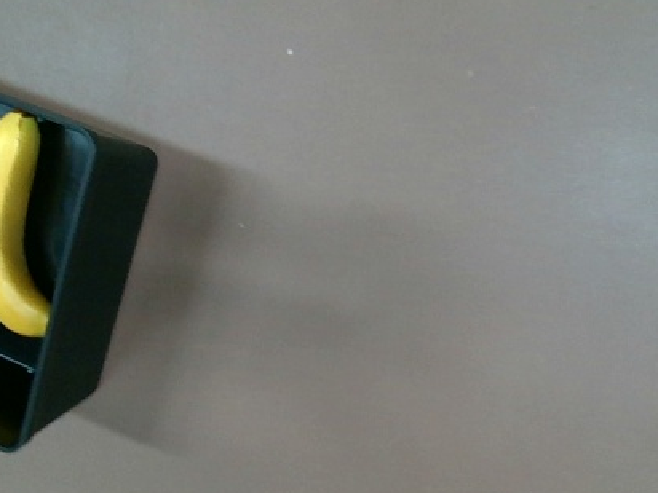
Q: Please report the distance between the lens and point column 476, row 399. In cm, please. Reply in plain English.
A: Point column 476, row 399 has a depth from the camera of 45.9 cm.
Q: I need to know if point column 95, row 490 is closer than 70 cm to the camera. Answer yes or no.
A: Yes.
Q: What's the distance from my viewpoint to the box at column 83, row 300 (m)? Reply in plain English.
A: The distance between the lens and the box at column 83, row 300 is 0.462 m.
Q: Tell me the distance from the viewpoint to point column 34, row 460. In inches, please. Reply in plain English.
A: Point column 34, row 460 is at a depth of 22.3 in.
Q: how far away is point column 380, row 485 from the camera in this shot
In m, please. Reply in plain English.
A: Point column 380, row 485 sits 0.484 m from the camera.
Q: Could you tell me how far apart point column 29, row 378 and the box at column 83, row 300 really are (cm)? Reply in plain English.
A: The real-world distance between point column 29, row 378 and the box at column 83, row 300 is approximately 13.3 cm.
